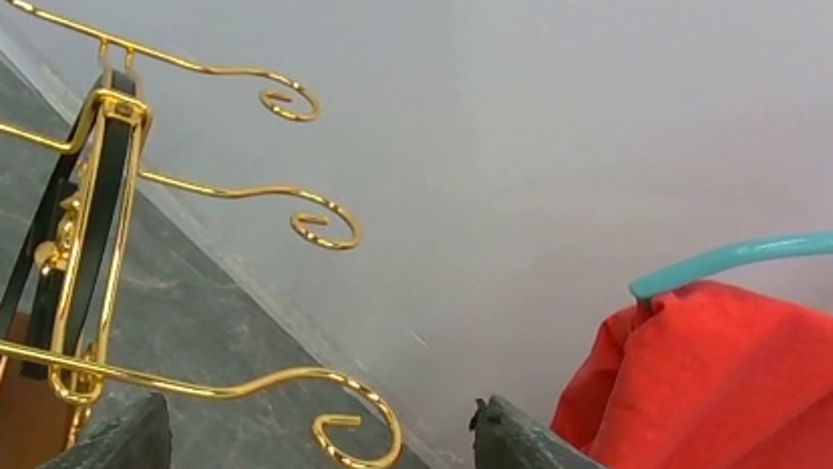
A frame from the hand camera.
1. In a horizontally flipped, selfie-style version of this photo, is the red cloth at (769, 415) on the left or right?
left
2. If I flick the red cloth at (769, 415) sideways toward whichever left-or-right border of the image is closest, does it go right or left?
right
